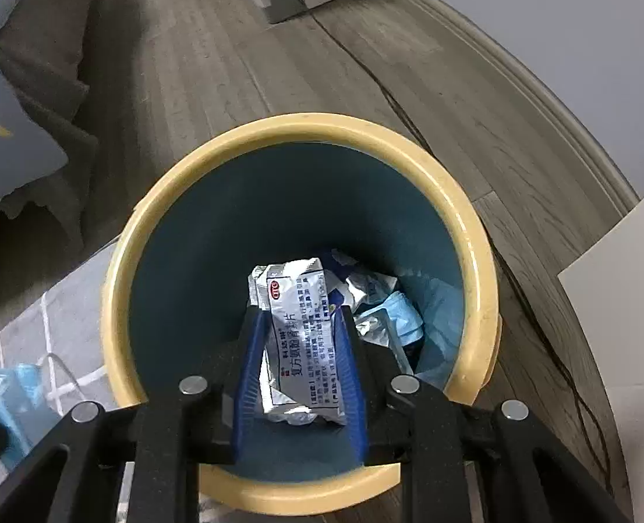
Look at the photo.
[INFO] distance to the spot at [36, 115] minus distance to the spot at [290, 470]: 26.8 centimetres
[INFO] larger camera distance the spot at [344, 292] or the spot at [393, 109]: the spot at [393, 109]
[INFO] the spot at [336, 515] depth value: 37.5 centimetres
[INFO] the spot at [279, 482] distance to camera: 17.6 centimetres
